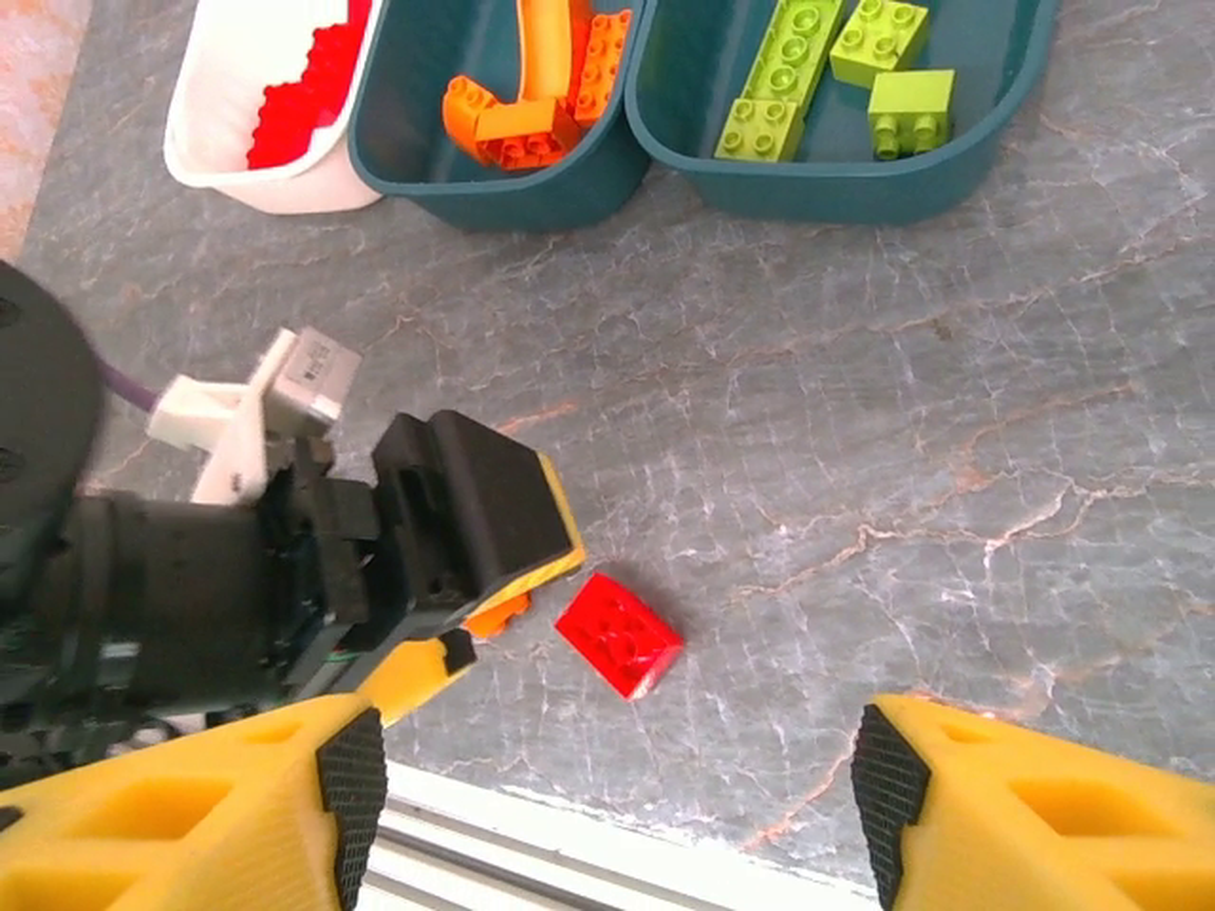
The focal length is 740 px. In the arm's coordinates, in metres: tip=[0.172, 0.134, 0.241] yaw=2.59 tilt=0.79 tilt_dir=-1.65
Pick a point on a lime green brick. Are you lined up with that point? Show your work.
Lime green brick: at (762, 131)
Where the gripper would land if it went straight down: (856, 656)
Offset right in the image ≈ -0.021 m
Offset up in the image ≈ 0.233 m
Image right, in the arm's axes = (cos(yaw), sin(yaw)) = (cos(2.59), sin(2.59)) = (-0.852, 0.524)
Image up, in the arm's axes = (-sin(yaw), cos(yaw)) = (-0.524, -0.852)
Move = offset right * image right + offset up * image up = -0.021 * (-0.852, 0.524) + 0.233 * (-0.524, -0.852) = (-0.104, -0.210) m
Target = tip + move = (0.172, 0.134) + (-0.104, -0.210) = (0.068, -0.076) m
Distance to move = sqrt((-0.104)^2 + (-0.210)^2) = 0.234 m
Lined up (within 0.02 m)? 0.234 >= 0.02, so no
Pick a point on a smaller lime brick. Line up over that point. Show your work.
Smaller lime brick: at (908, 103)
Where the gripper would land if it went straight down: (856, 656)
Offset right in the image ≈ 0.041 m
Offset up in the image ≈ 0.224 m
Image right, in the arm's axes = (cos(yaw), sin(yaw)) = (cos(2.59), sin(2.59)) = (-0.852, 0.524)
Image up, in the arm's axes = (-sin(yaw), cos(yaw)) = (-0.524, -0.852)
Move = offset right * image right + offset up * image up = 0.041 * (-0.852, 0.524) + 0.224 * (-0.524, -0.852) = (-0.152, -0.169) m
Target = tip + move = (0.172, 0.134) + (-0.152, -0.169) = (0.020, -0.035) m
Distance to move = sqrt((-0.152)^2 + (-0.169)^2) = 0.227 m
Lined up before moving (within 0.02 m)? 0.227 >= 0.02, so no
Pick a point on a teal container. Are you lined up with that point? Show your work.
Teal container: at (697, 46)
Where the gripper would land if it went straight down: (856, 656)
Offset right in the image ≈ -0.049 m
Offset up in the image ≈ 0.283 m
Image right, in the arm's axes = (cos(yaw), sin(yaw)) = (cos(2.59), sin(2.59)) = (-0.852, 0.524)
Image up, in the arm's axes = (-sin(yaw), cos(yaw)) = (-0.524, -0.852)
Move = offset right * image right + offset up * image up = -0.049 * (-0.852, 0.524) + 0.283 * (-0.524, -0.852) = (-0.107, -0.267) m
Target = tip + move = (0.172, 0.134) + (-0.107, -0.267) = (0.065, -0.133) m
Distance to move = sqrt((-0.107)^2 + (-0.267)^2) = 0.288 m
Lined up (within 0.02 m)? 0.288 >= 0.02, so no
